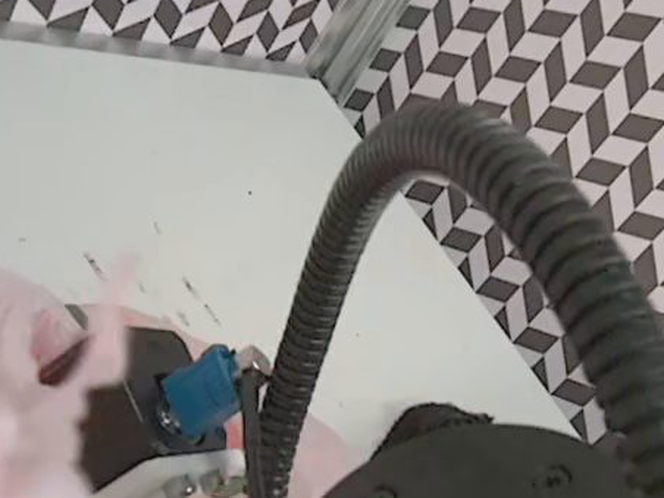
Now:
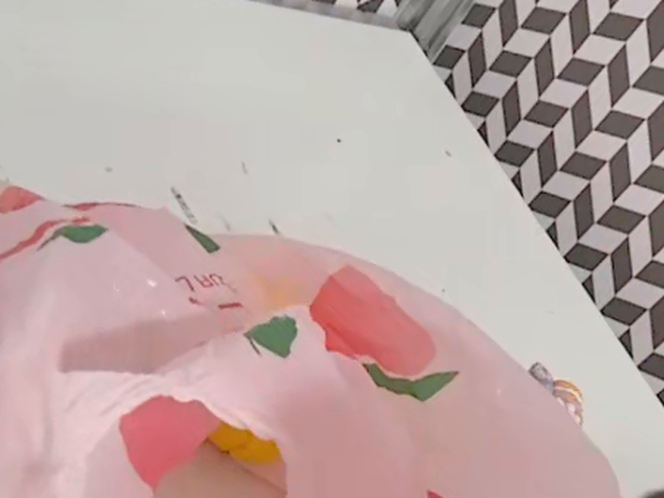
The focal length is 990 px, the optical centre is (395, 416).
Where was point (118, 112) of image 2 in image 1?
[29, 180]
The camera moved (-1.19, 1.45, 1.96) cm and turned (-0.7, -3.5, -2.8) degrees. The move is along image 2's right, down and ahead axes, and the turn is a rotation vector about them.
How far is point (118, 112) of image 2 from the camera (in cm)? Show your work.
Match in image 1: (29, 180)
Lens distortion: small, but non-square pixels can throw off triangulation
Depth ~ 47.3 cm
